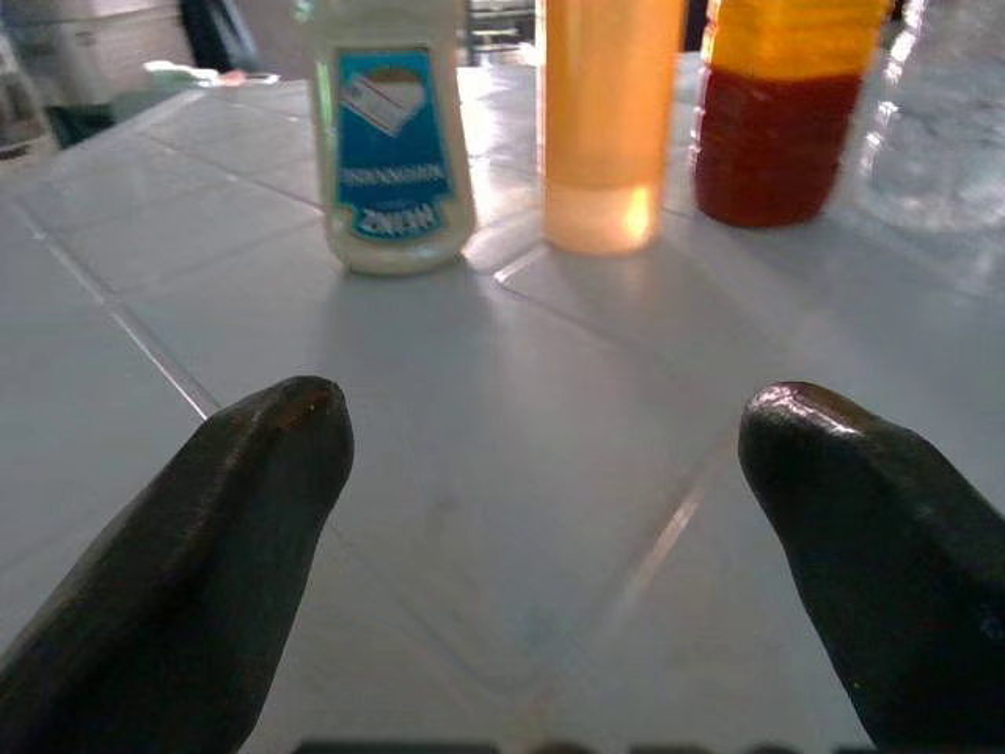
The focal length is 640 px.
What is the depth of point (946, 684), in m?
0.06
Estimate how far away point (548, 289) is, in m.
0.26
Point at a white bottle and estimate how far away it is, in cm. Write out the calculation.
Position in the image: (396, 179)
Endpoints: (317, 140), (461, 129)
Size in the image = √((461 − 317)² + (140 − 129)²) = 144 px
Actual size ≈ 5.4 cm
Depth = focal length × actual size / size in the image = 640 × 5.4 / 144 = 24.0 cm
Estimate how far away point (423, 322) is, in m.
0.24
